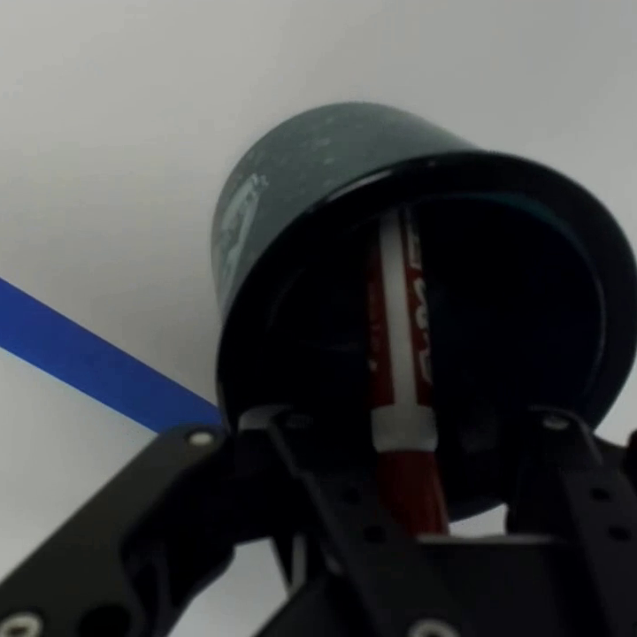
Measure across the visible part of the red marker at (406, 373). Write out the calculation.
Real size ≈ 1.4 cm
Edge pixels: (374, 376), (430, 371)
Size in pixels = √((430 - 374)² + (376 - 371)²) = 56 px
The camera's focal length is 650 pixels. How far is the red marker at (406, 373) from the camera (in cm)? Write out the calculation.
Distance from the camera = focal length × real size / size in pixels = 650 × 1.4 / 56 = 16.2 cm
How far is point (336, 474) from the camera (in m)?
0.10
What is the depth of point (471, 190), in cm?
13.3
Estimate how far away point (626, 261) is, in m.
0.15
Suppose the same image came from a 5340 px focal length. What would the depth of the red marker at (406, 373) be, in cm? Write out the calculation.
Distance from the camera = focal length × real size / size in pixels = 5340 × 1.4 / 56 = 133.5 cm
